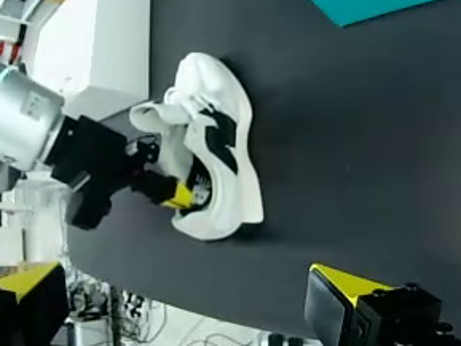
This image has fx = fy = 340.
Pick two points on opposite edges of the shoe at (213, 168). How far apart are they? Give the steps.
Real size ≈ 25.2 cm
Endpoints: (176, 77), (238, 229)
Size in pixels = √((238 − 176)² + (229 − 77)²) = 164 px
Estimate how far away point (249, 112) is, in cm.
48.1
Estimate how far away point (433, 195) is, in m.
0.298
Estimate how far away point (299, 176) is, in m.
0.428
